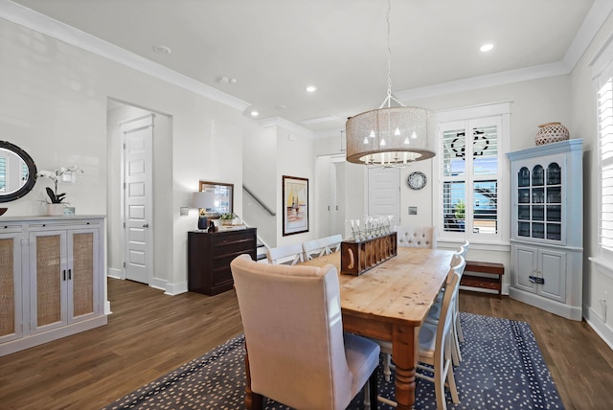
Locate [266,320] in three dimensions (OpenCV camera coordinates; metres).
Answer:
(-0.18, 0.52, 1.34)

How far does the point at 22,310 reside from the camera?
254cm

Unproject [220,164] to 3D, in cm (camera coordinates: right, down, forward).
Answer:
(-139, -66, 481)

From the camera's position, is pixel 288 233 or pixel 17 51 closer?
pixel 17 51

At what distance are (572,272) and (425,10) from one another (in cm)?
316

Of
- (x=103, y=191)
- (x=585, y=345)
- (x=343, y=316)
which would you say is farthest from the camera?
(x=103, y=191)

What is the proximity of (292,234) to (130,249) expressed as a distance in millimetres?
3120

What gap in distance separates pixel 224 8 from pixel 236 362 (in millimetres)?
3105

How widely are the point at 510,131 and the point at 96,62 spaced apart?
5.27 metres

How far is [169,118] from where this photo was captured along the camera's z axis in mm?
4152

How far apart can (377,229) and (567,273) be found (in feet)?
7.68

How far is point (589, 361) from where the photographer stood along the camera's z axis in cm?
237

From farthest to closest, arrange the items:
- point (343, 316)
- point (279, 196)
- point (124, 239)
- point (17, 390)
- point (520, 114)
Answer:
1. point (279, 196)
2. point (124, 239)
3. point (520, 114)
4. point (17, 390)
5. point (343, 316)

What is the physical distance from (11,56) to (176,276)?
2911 mm

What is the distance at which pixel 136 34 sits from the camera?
3100 millimetres

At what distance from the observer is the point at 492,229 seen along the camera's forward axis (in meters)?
4.21

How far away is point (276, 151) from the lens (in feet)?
20.1

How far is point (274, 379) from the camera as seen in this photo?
55.3 inches

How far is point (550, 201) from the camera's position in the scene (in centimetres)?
345

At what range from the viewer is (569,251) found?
128 inches

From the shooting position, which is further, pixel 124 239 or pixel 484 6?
pixel 124 239

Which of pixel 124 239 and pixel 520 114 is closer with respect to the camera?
pixel 520 114

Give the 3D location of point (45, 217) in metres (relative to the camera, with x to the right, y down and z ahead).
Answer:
(-2.35, 0.12, 2.66)
